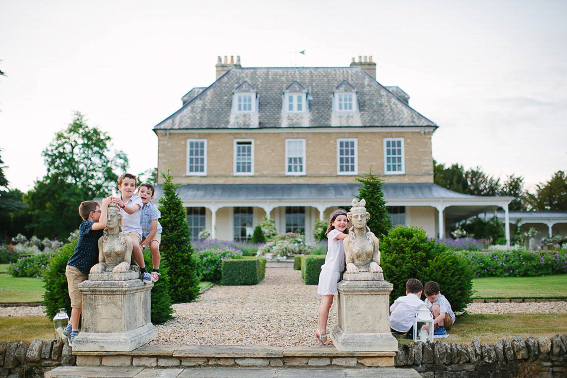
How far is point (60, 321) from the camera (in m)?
5.688
